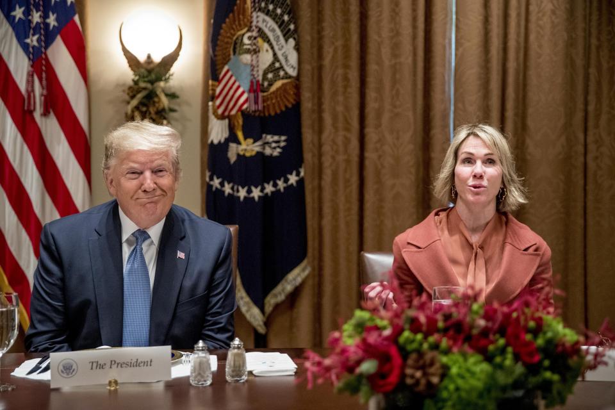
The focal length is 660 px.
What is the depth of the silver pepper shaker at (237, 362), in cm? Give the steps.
Edges: (236, 337), (236, 382)
Physical size ≈ 10.2 cm
Apparent size = 382 - 337 = 45 px
Distance from the camera = focal length × physical size / apparent size = 660 × 10.2 / 45 = 149.6 cm
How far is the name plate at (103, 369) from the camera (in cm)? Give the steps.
Edges: (50, 369), (171, 362)
Physical size ≈ 27.2 cm
Apparent size = √((171 - 50)² + (369 - 362)²) = 121 px
Distance from the camera = focal length × physical size / apparent size = 660 × 27.2 / 121 = 148.4 cm
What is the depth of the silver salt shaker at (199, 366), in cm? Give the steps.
Edges: (201, 340), (201, 386)
Physical size ≈ 10.3 cm
Apparent size = 386 - 340 = 46 px
Distance from the camera = focal length × physical size / apparent size = 660 × 10.3 / 46 = 147.8 cm
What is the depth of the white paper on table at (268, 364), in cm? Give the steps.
Edges: (246, 365), (296, 365)
Physical size ≈ 12.4 cm
Apparent size = 296 - 246 = 50 px
Distance from the camera = focal length × physical size / apparent size = 660 × 12.4 / 50 = 163.7 cm
